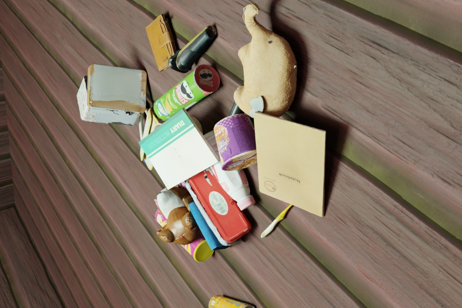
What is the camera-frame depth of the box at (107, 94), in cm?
135.3
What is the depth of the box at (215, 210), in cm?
116.2
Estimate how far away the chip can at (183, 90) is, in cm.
116.0
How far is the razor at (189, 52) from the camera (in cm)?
110.6
